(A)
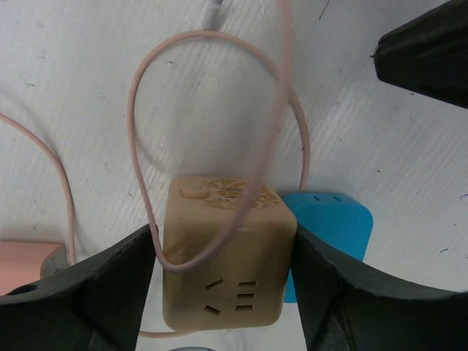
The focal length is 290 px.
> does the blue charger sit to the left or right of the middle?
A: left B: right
B
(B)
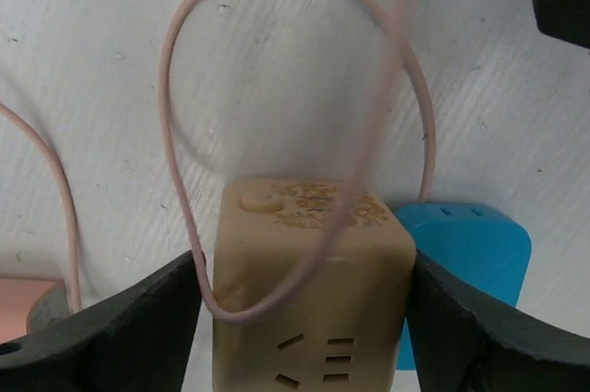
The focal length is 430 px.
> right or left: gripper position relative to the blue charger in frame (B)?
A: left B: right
A
